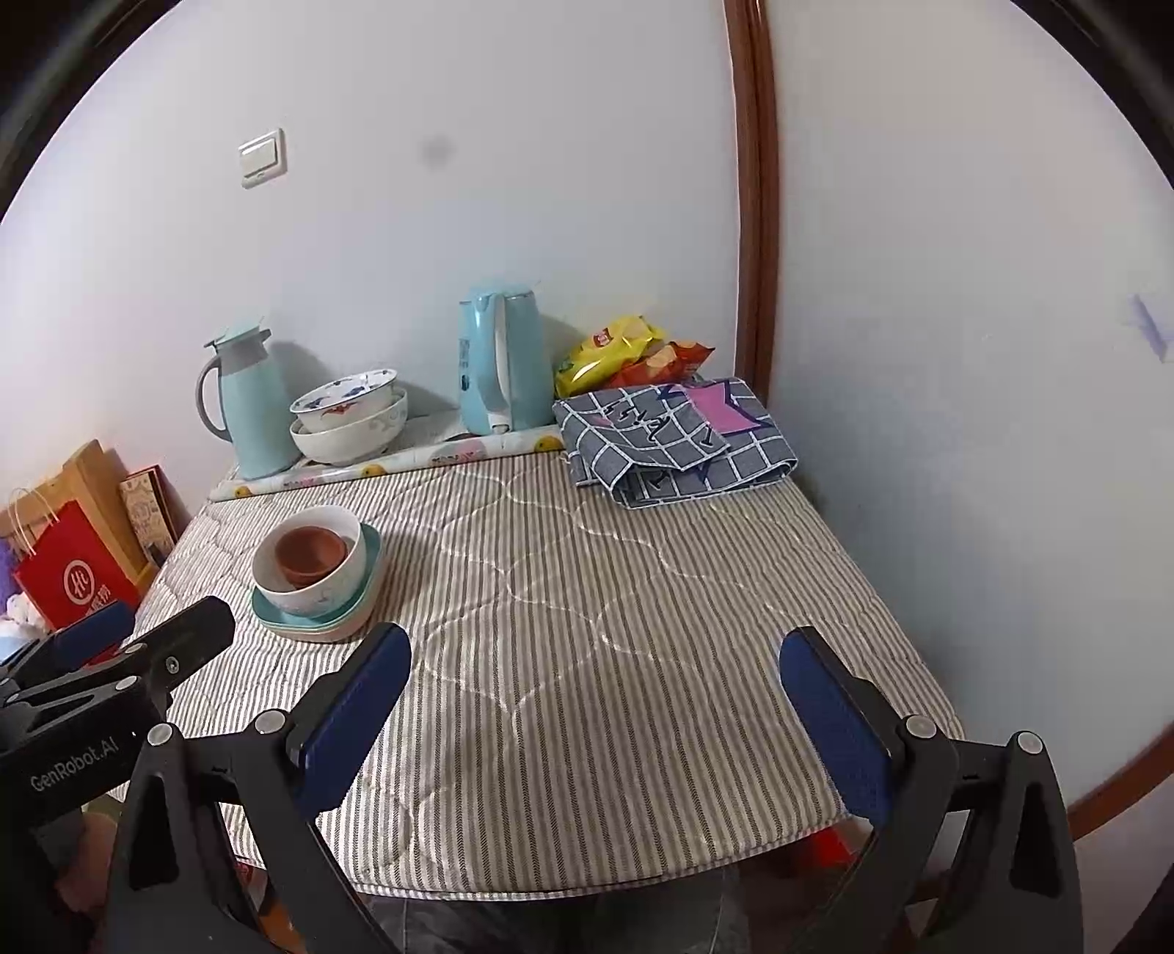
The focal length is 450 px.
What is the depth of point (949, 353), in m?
0.34
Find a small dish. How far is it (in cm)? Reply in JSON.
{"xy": [328, 415], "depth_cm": 53.4}
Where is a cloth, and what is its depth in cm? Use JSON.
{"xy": [593, 723], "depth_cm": 30.2}
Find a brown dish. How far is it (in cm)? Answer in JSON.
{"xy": [307, 555], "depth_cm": 37.7}
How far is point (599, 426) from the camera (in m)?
0.54
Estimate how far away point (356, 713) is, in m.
0.08
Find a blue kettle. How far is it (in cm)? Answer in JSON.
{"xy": [507, 376], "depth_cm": 58.2}
